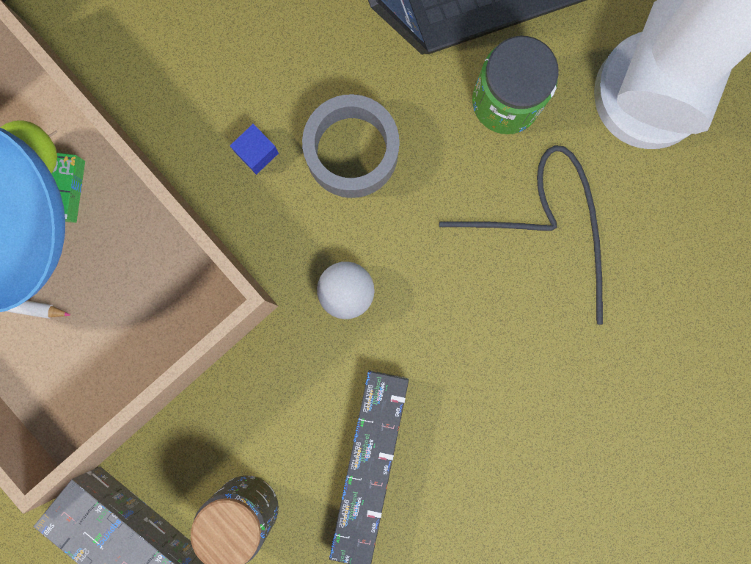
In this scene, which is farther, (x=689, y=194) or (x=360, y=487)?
(x=689, y=194)

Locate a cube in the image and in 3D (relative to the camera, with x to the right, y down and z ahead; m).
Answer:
(254, 149), at (-0.128, -0.141, 0.933)

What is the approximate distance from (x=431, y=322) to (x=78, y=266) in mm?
389

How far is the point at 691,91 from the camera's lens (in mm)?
823

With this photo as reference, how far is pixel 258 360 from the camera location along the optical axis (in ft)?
3.122

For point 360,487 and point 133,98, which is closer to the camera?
point 360,487

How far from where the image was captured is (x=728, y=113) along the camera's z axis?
0.971m

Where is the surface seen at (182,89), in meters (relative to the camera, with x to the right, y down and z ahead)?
(-0.213, -0.213, 0.973)

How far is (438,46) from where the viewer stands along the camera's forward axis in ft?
3.162

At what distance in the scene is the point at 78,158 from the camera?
94.2 cm

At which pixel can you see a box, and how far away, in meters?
[369, 468], 0.904 meters

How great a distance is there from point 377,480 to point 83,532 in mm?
292

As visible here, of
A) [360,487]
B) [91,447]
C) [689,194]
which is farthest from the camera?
[689,194]

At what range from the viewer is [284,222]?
96.2 cm

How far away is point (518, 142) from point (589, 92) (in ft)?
0.318

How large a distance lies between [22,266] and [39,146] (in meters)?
0.121

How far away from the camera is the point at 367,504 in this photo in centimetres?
90.2

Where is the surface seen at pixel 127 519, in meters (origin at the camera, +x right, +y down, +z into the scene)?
(-0.243, 0.233, 0.864)

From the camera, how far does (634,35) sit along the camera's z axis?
37.15 inches
